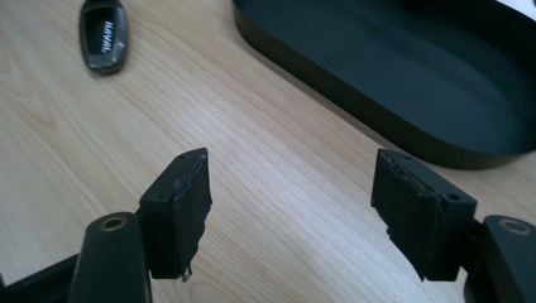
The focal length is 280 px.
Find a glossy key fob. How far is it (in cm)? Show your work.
Location: (103, 15)
Edge pixels: (80, 37), (127, 37)
Span in pixels = 127 − 80 = 47 px
Real span ≈ 3.9 cm
Depth = focal length × real span / span in pixels = 280 × 3.9 / 47 = 23.2 cm
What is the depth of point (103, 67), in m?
0.229
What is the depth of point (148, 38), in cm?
25.9
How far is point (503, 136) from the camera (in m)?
0.210
